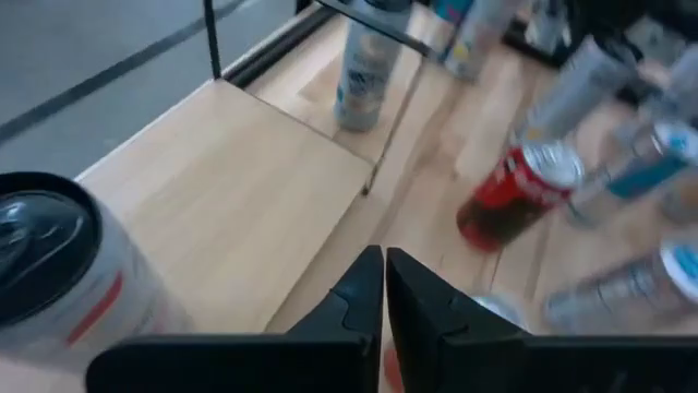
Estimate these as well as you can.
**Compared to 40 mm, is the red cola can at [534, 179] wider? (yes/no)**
yes

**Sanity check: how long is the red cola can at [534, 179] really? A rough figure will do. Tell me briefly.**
Probably 128 mm.

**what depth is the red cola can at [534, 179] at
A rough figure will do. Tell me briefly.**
Looks like 280 mm.

